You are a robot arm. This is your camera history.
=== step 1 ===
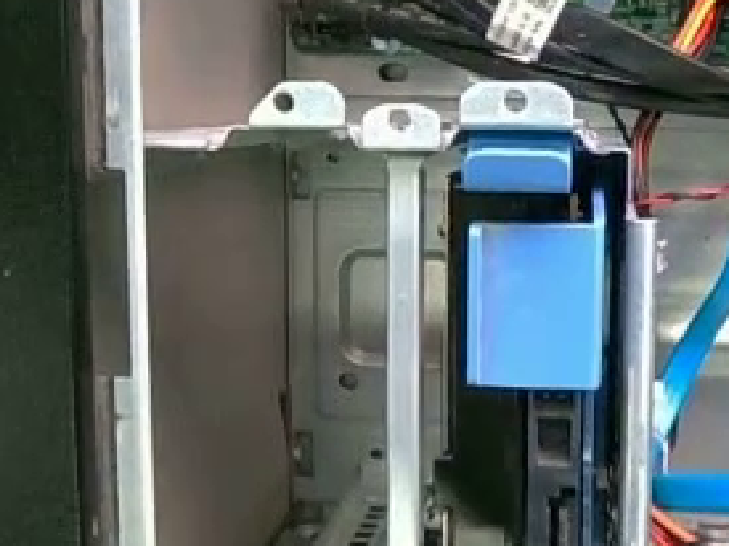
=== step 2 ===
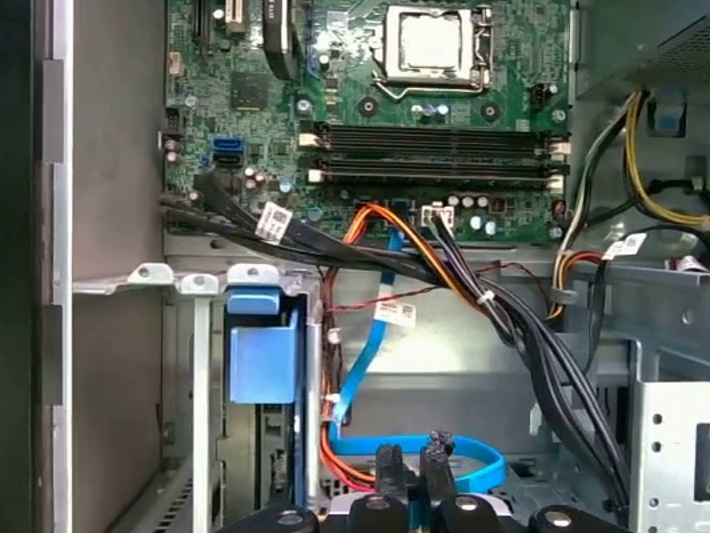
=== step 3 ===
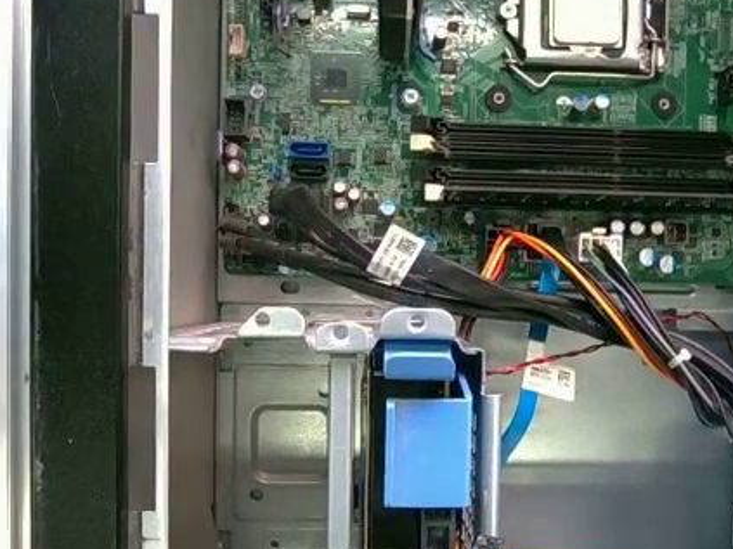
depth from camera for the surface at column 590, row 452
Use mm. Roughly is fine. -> The photo places the surface at column 590, row 452 at a depth of 317 millimeters.
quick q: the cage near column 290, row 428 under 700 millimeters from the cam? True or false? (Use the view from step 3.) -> true
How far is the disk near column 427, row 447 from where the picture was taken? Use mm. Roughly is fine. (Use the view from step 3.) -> The depth of the disk near column 427, row 447 is 161 millimeters.
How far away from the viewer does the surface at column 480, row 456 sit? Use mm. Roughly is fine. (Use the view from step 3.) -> The range from the camera to the surface at column 480, row 456 is 171 millimeters.
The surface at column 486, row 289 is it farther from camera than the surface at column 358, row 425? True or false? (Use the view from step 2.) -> false
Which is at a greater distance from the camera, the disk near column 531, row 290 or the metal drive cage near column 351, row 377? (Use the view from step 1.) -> Comparing how far the disk near column 531, row 290 and the metal drive cage near column 351, row 377 are from the camera, the farther is the metal drive cage.
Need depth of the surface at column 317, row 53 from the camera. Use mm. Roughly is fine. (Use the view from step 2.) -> The camera sees the surface at column 317, row 53 at a depth of 315 millimeters.
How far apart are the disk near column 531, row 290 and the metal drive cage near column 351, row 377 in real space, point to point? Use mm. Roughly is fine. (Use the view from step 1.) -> As the crow flies, the disk near column 531, row 290 to the metal drive cage near column 351, row 377 is 175 millimeters.
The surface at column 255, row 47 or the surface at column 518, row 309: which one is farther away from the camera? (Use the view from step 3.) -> Measured from the camera, the farther of the surface at column 255, row 47 and the surface at column 518, row 309 is the surface at column 255, row 47.
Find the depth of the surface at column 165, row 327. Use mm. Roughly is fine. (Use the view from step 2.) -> Measured from the camera, the surface at column 165, row 327 is 332 millimeters away.
